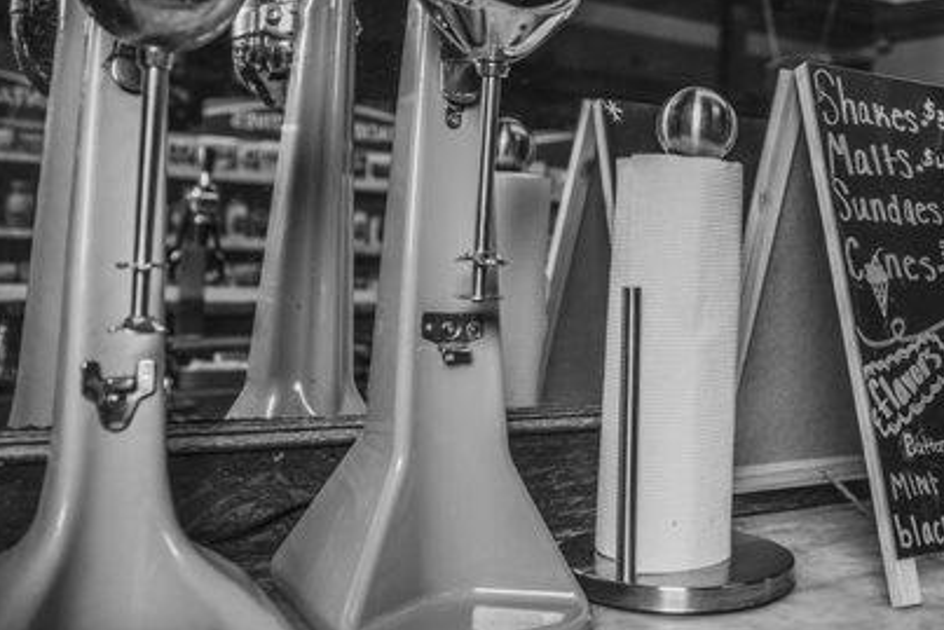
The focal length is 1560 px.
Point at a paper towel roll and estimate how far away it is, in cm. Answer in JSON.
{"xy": [675, 357], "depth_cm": 102.5}
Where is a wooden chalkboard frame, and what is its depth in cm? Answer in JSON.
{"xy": [757, 263], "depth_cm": 116.7}
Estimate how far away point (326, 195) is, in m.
1.141
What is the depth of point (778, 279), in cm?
118.2
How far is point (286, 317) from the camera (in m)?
1.118
